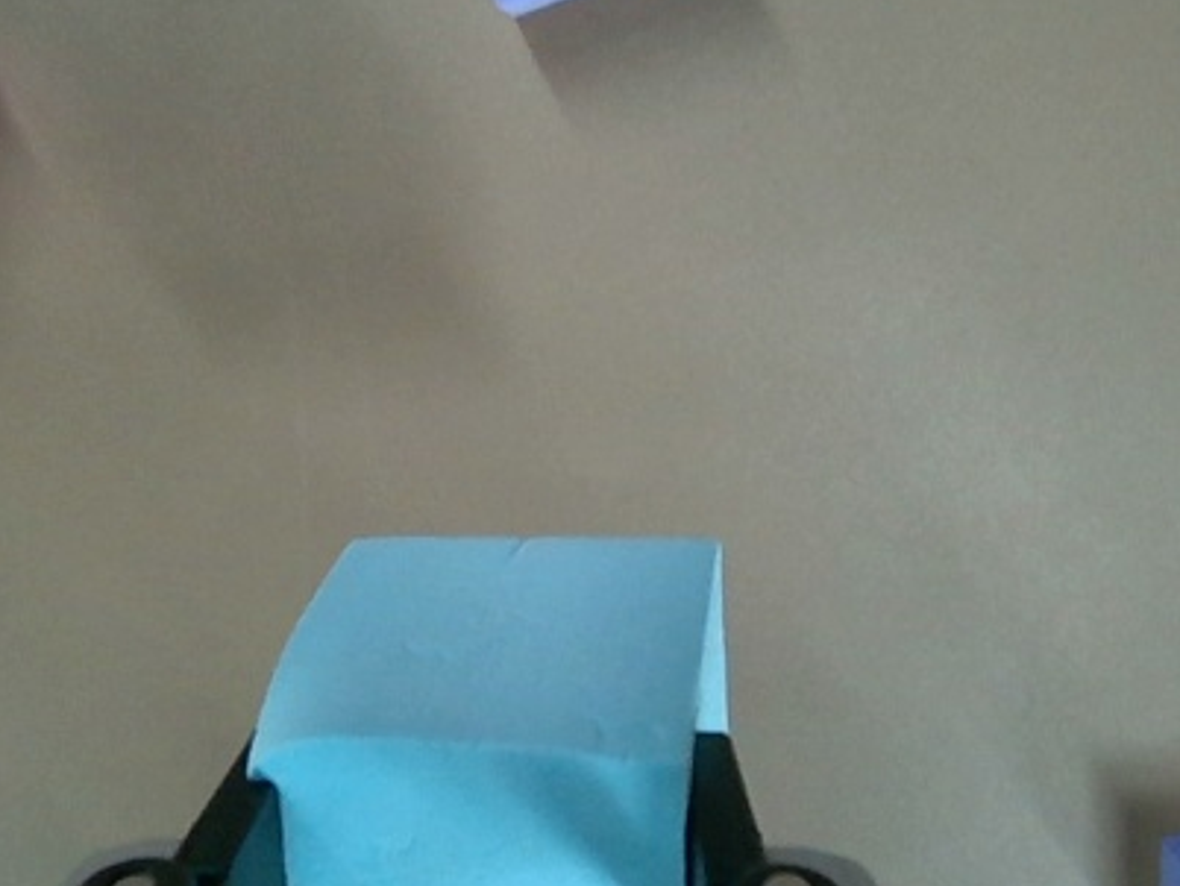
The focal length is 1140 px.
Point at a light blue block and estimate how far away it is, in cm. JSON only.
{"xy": [482, 717], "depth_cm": 13.4}
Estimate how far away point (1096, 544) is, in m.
0.343
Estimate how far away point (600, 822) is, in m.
0.130
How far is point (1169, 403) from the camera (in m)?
0.330
